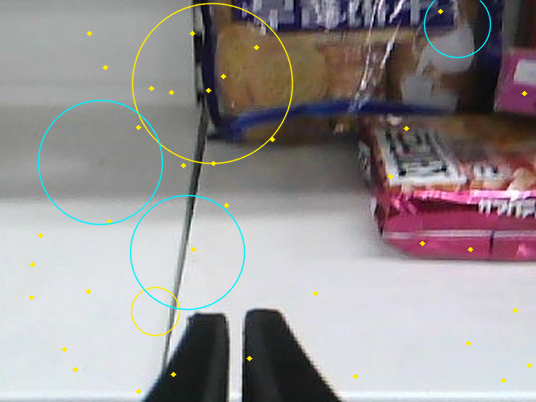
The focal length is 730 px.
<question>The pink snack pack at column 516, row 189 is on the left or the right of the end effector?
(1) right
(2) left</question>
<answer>(1)</answer>
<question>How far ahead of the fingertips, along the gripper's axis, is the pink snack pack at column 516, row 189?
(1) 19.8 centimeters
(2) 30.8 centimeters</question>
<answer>(1)</answer>
